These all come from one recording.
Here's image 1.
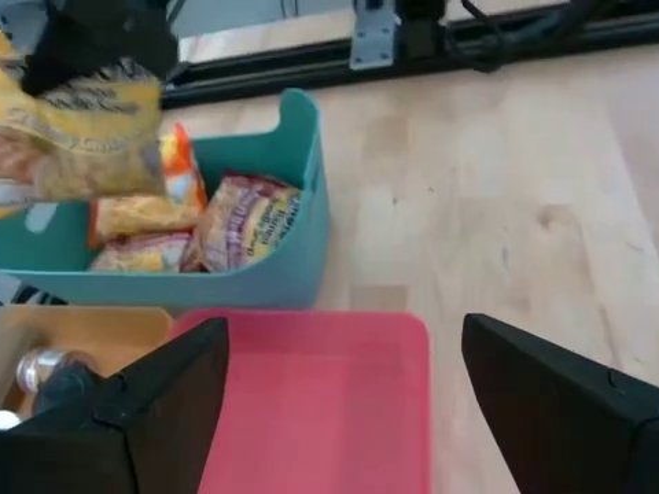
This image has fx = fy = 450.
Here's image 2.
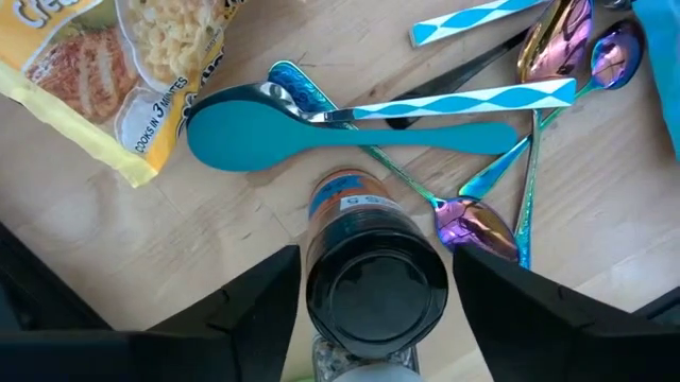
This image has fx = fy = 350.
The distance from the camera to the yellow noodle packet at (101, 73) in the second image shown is 13.5cm.
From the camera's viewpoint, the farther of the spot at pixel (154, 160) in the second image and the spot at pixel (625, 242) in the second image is the spot at pixel (625, 242) in the second image.
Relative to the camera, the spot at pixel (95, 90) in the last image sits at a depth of 13.8cm.
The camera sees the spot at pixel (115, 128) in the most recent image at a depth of 14.2cm.
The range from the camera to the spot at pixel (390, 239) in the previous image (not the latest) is 40.5cm.
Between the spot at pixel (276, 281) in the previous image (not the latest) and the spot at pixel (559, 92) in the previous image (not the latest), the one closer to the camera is the spot at pixel (276, 281) in the previous image (not the latest).
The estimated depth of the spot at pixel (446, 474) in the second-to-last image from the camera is 29.2cm.
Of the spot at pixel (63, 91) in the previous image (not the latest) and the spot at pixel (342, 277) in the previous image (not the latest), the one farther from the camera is the spot at pixel (342, 277) in the previous image (not the latest).
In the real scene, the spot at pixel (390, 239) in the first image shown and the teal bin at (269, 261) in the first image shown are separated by 15.7cm, point to point.
